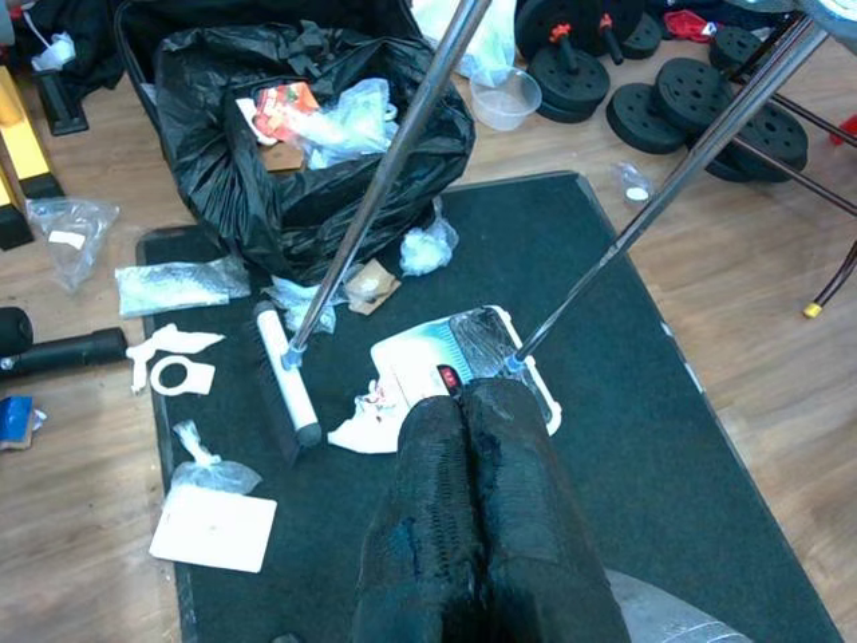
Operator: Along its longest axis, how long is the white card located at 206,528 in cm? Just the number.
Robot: 14.5
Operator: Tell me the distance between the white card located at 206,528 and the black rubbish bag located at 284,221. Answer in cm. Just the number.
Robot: 44.5
